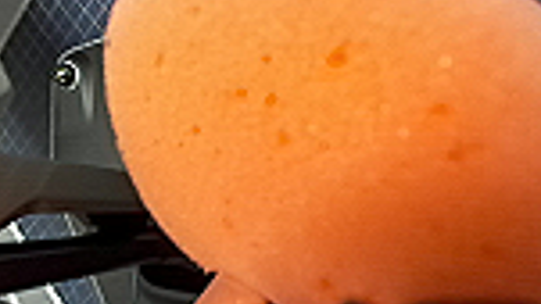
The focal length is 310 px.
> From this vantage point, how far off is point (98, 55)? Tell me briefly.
The distance between the lens and point (98, 55) is 52.3 cm.
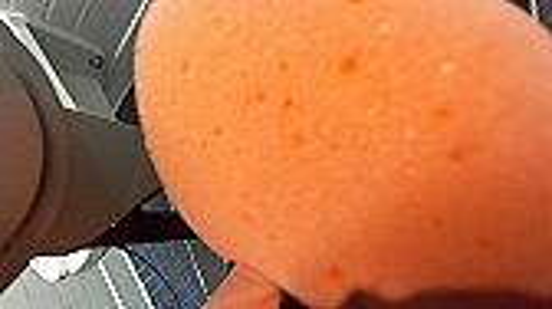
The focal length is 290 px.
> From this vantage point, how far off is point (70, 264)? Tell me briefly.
The distance between the lens and point (70, 264) is 64.8 cm.
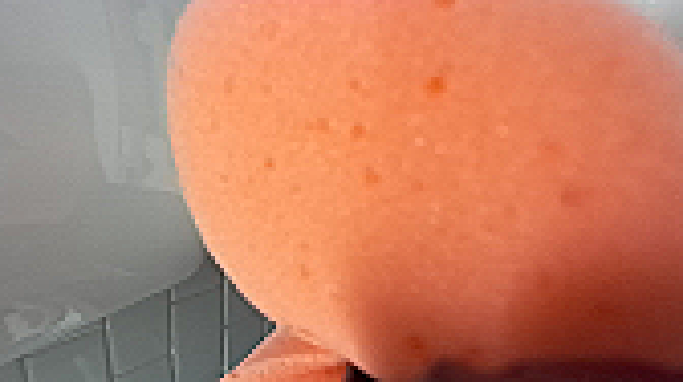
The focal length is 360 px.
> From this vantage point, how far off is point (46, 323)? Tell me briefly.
The distance between the lens and point (46, 323) is 26.4 cm.
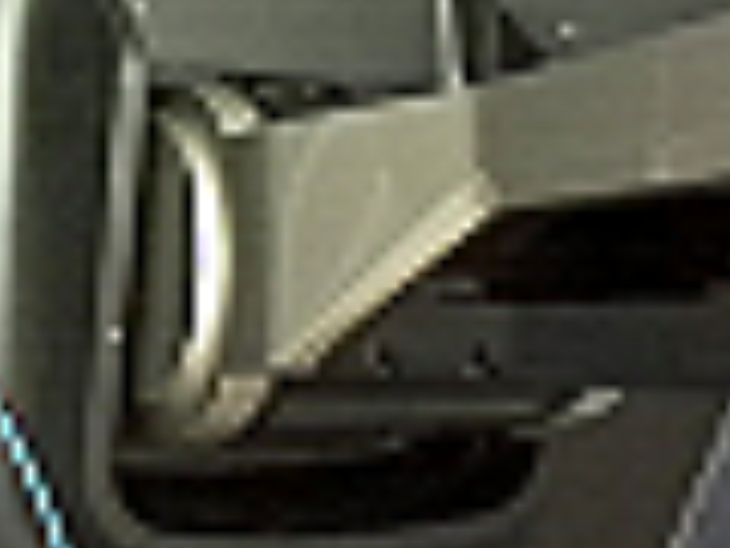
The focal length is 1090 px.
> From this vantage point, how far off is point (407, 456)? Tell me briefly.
The distance between the lens and point (407, 456) is 51.8 cm.
